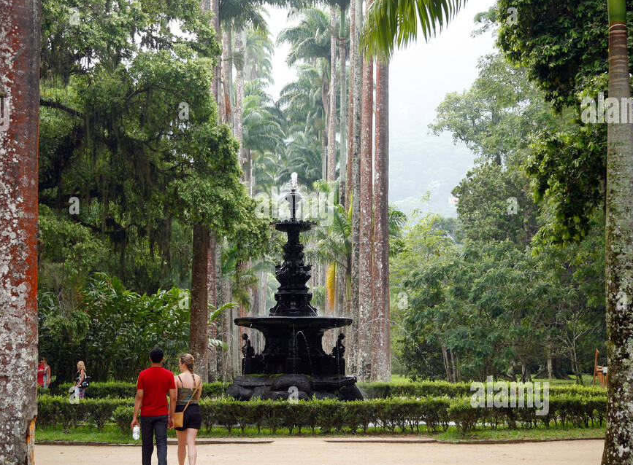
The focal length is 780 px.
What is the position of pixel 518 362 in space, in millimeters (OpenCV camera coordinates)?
(8697, 5633, 33708)

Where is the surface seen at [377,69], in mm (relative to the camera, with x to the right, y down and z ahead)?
(2326, -6281, 30006)

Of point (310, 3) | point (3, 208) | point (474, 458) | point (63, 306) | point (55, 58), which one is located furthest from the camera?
point (310, 3)

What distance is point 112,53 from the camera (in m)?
18.4

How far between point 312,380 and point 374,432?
2577 millimetres

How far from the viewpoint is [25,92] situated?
854cm

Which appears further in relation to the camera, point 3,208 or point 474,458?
point 474,458

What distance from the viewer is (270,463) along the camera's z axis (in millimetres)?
11248

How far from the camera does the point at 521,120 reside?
3682 cm

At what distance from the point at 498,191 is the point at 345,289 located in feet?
29.5

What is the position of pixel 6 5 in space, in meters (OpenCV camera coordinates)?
(-3.43, -2.51, 8.49)

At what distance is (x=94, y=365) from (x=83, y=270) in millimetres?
4666

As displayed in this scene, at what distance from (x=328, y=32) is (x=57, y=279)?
3137 cm

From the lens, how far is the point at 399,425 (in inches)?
613

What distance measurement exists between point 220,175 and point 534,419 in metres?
9.43

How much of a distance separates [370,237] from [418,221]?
21.4 metres

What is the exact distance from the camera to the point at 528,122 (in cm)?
3635

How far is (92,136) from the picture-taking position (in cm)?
1922

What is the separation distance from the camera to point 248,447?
13.5 m

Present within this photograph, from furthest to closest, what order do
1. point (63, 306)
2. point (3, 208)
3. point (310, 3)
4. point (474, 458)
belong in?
point (310, 3)
point (63, 306)
point (474, 458)
point (3, 208)

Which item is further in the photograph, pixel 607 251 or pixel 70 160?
pixel 70 160

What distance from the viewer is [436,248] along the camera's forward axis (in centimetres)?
4342

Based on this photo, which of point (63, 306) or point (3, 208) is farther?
point (63, 306)
